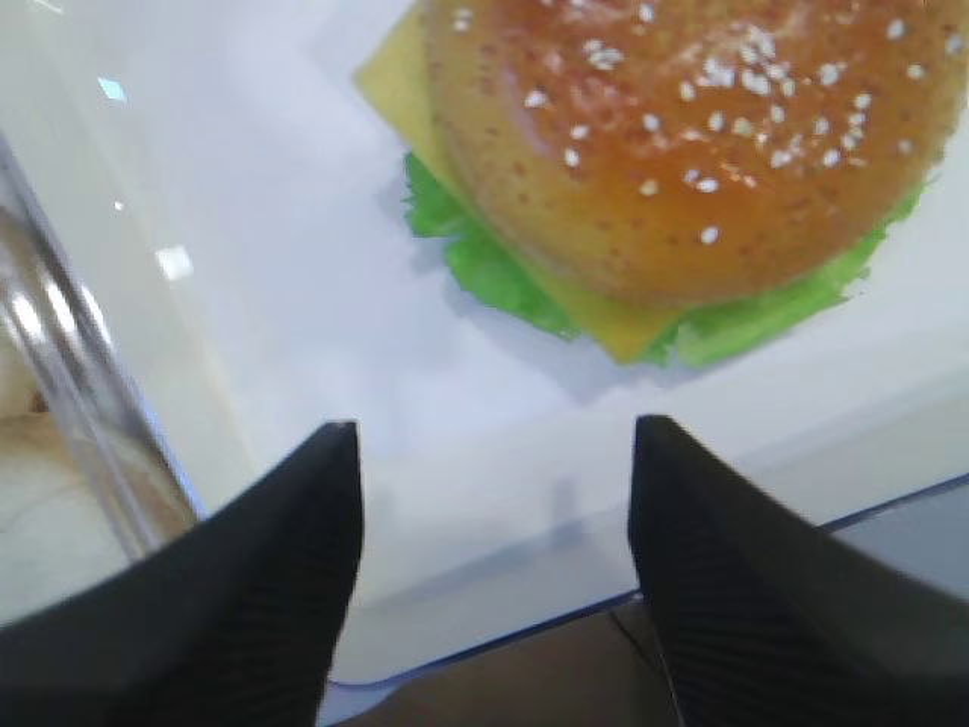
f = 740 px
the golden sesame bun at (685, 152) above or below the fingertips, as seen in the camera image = above
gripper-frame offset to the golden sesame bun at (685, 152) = right by 30 millimeters, up by 54 millimeters, forward by 15 millimeters
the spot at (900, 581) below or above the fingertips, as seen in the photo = below
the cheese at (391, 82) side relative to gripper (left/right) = left
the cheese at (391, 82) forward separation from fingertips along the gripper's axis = 57 millimeters
